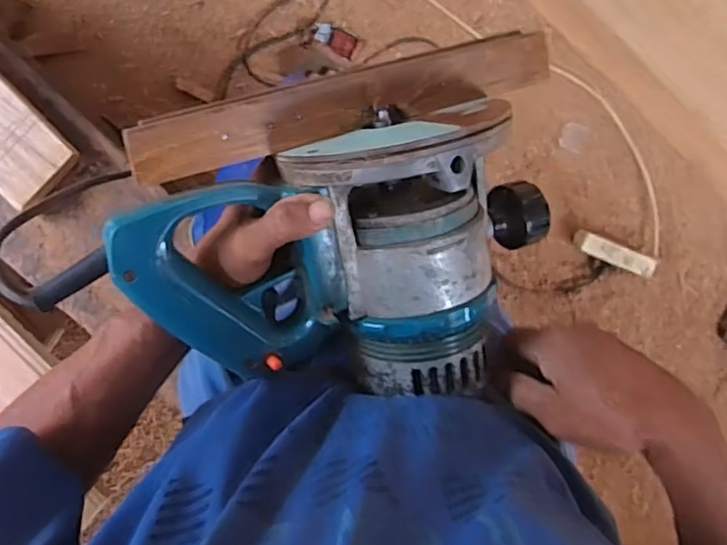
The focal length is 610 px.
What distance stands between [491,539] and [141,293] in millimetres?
232

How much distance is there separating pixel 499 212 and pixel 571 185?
3.058ft

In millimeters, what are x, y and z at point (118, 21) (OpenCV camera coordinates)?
(-476, -487, 1114)

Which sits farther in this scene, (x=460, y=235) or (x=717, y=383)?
(x=717, y=383)

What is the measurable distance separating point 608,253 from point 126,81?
102.1 centimetres

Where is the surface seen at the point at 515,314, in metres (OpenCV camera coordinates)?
(0.329, 0.091, 1.398)

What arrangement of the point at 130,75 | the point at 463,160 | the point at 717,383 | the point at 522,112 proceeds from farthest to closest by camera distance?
the point at 717,383 → the point at 522,112 → the point at 130,75 → the point at 463,160

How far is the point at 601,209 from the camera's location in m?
1.336

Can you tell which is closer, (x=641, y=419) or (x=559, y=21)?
(x=641, y=419)

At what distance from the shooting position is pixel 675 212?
134.1cm

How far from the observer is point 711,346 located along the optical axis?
140.4 cm

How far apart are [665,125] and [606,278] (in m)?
0.329

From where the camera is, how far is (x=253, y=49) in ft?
3.928

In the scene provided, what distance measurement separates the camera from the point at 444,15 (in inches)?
48.35

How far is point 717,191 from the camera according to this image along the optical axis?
53.01 inches

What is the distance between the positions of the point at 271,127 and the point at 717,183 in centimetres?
123.9

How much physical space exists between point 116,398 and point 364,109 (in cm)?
25.5

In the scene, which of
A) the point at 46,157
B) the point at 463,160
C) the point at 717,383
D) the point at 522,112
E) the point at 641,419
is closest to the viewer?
the point at 463,160

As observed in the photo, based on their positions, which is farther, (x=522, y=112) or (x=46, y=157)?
(x=522, y=112)

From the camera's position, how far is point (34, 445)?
356 mm

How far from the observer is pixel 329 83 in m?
0.383

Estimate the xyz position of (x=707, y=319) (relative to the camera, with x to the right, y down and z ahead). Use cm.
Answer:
(72.5, 9.8, 139.7)

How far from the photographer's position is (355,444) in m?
0.356
